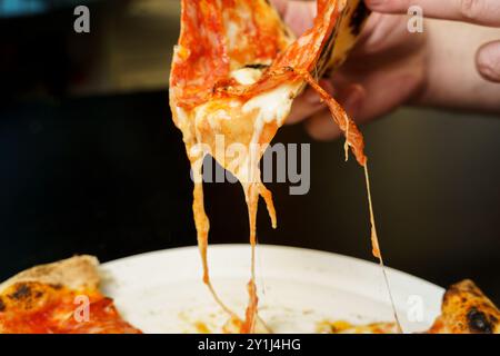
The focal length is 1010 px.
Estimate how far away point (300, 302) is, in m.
0.571
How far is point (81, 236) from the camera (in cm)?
62.8
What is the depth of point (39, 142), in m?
0.761
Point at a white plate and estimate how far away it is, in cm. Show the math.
Pixel: (279, 288)
Edge pixels: (106, 285), (439, 295)
Size in the image = √((439 - 106)² + (295 - 285)²) = 333 px
Real size ≈ 19.0 cm
Depth = focal length × real size / size in the image = 1010 × 19.0 / 333 = 57.6 cm
